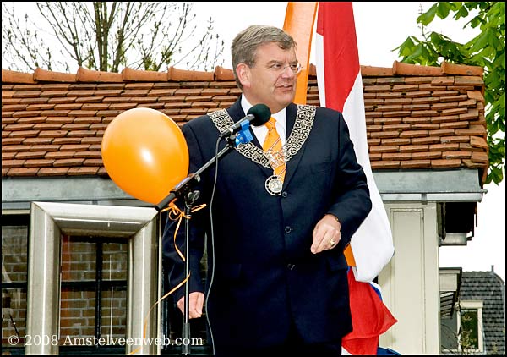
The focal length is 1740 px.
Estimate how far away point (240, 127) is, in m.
7.056
